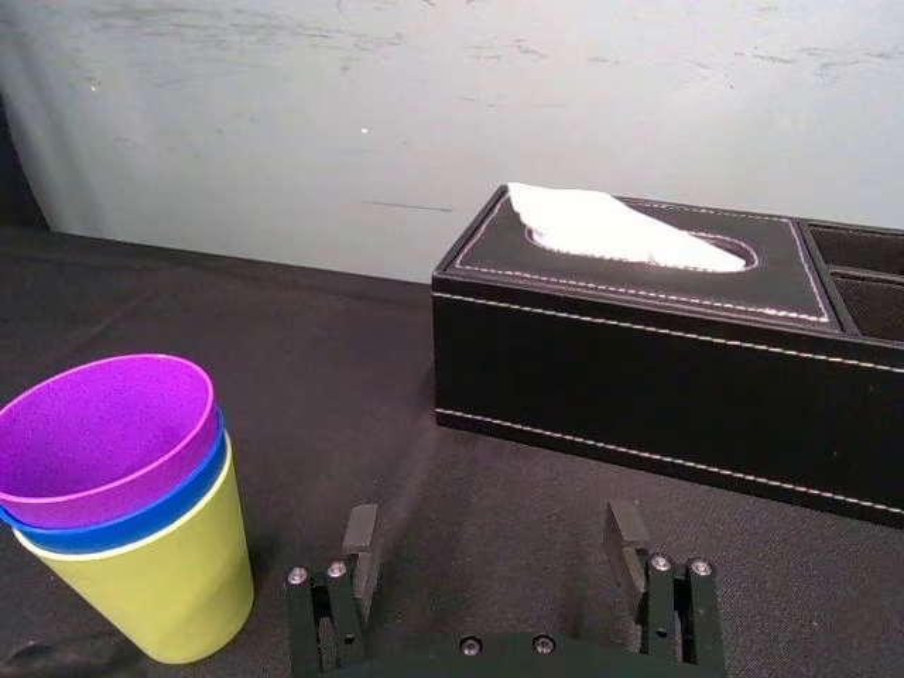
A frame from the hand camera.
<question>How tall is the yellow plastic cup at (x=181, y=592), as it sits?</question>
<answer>81 mm.</answer>
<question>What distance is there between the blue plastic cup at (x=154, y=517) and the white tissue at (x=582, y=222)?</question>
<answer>221 mm.</answer>
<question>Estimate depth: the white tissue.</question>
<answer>278 mm.</answer>
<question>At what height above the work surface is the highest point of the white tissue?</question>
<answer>113 mm.</answer>
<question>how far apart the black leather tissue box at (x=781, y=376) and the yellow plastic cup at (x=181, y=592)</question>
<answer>239 mm.</answer>
